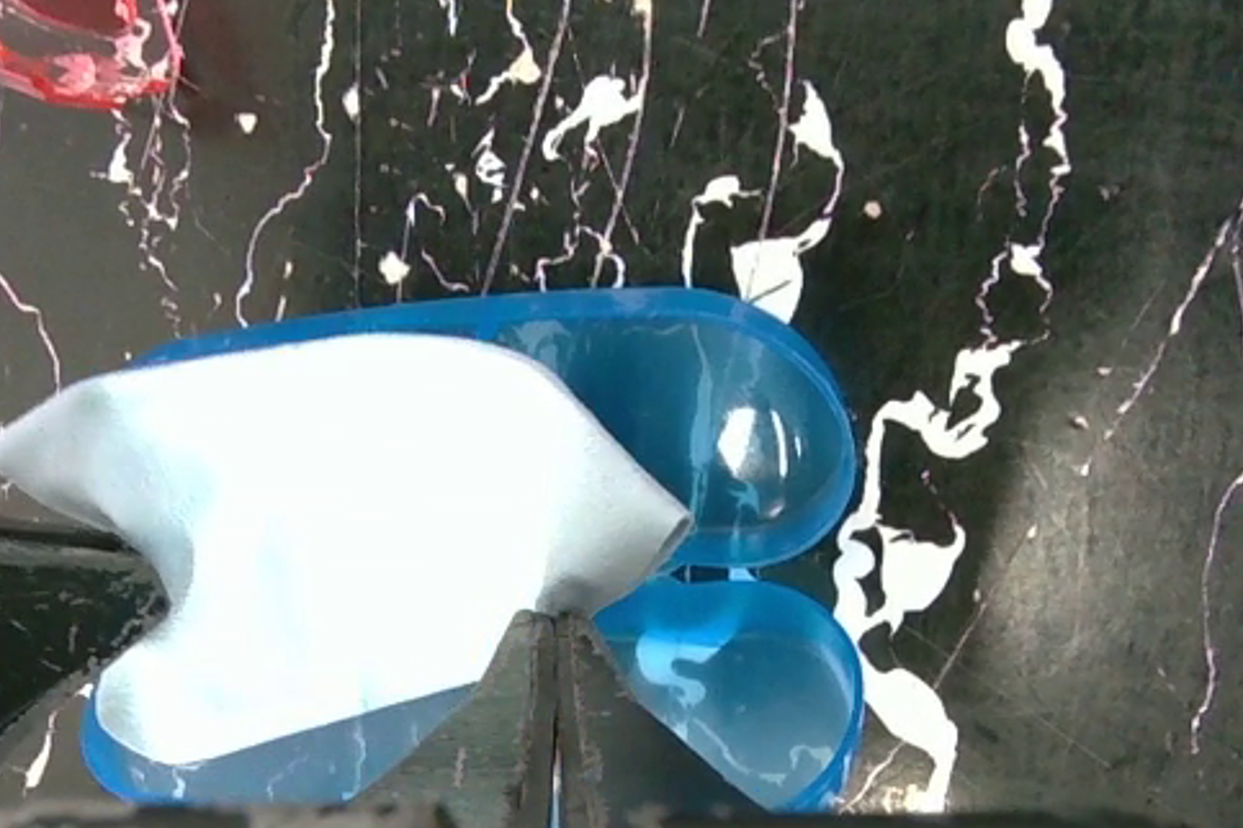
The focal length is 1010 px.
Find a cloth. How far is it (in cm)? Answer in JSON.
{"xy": [351, 505], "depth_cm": 16.0}
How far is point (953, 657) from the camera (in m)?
0.193
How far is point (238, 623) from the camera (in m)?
0.171
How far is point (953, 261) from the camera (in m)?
0.182
